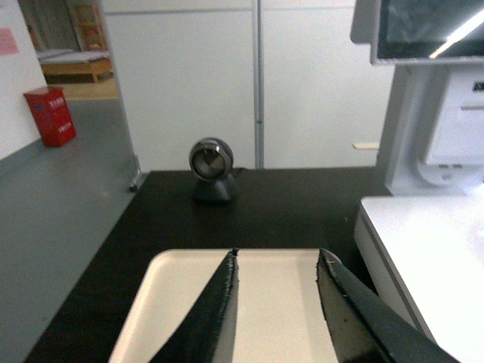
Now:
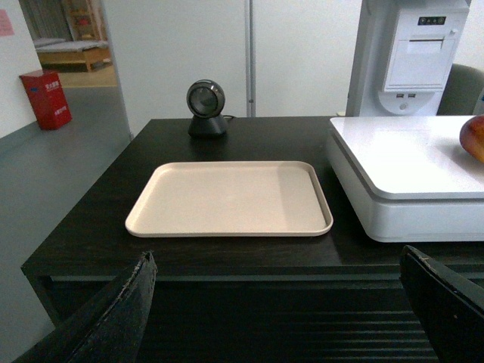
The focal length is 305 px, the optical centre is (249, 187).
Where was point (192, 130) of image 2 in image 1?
[196, 195]
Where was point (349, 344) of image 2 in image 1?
out of view
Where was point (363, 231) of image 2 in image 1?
out of view
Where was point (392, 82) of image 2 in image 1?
[437, 153]
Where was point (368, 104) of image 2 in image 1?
[404, 172]
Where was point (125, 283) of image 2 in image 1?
on the gripper
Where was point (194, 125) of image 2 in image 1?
[199, 189]
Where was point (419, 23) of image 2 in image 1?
[474, 89]
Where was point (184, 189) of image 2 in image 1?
[184, 294]
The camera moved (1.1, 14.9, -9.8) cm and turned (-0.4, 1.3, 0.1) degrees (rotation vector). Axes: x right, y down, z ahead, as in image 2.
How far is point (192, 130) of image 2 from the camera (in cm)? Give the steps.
Same point in image 1: (196, 195)
Lens distortion: small
Without the rotation = (196, 195) rotated by (0.4, -1.3, -0.1) degrees = (189, 193)
Disparity in y = 193 - 130 = 63 px
Pixels from centre = 193 - 187 = 6 px
Depth = (focal length * move down - pixels from centre * move ahead) / disparity = (305 * 14.9 - 6 * (-9.8)) / 63 = (4544.5 - (-58.8)) / 63 = 4603.3 / 63 = 73.1 cm
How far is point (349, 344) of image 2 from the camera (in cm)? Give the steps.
Same point in image 1: out of view, so can't triangulate
Depth ≈ 43.2 cm
